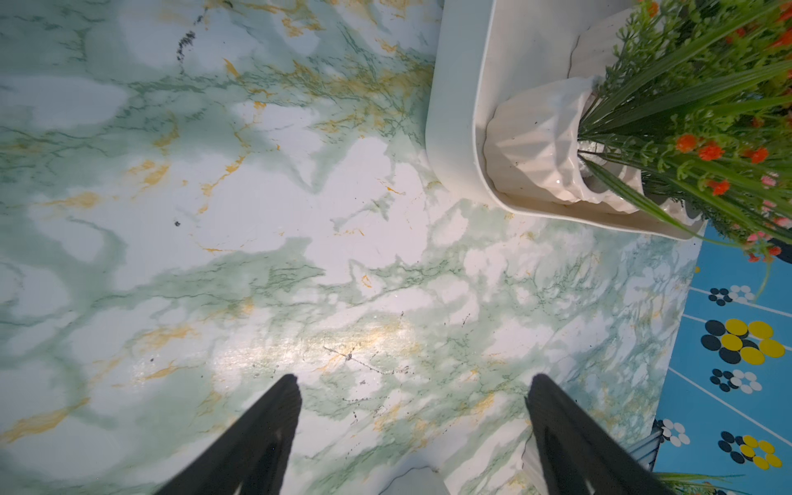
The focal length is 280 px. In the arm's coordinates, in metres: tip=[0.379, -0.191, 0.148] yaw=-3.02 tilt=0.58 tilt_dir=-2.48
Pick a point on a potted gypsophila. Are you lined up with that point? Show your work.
Potted gypsophila: at (686, 114)
Going straight down, the gripper lands at: (322, 275)
Error right in the image: about 0.180 m
Error up in the image: about 0.101 m
Image right, in the arm's axes = (cos(yaw), sin(yaw)) = (cos(-3.02), sin(-3.02)) = (-0.993, -0.121)
Image up, in the arm's axes = (-sin(yaw), cos(yaw)) = (0.121, -0.993)
Move = error right * image right + error up * image up = 0.180 * (-0.993, -0.121) + 0.101 * (0.121, -0.993) = (-0.167, -0.122) m
New position = tip + move = (0.379, -0.191) + (-0.167, -0.122) = (0.212, -0.313) m
Distance to move = sqrt((-0.167)^2 + (-0.122)^2) = 0.207 m
Lined up (within 0.02 m)? 0.207 >= 0.02, so no
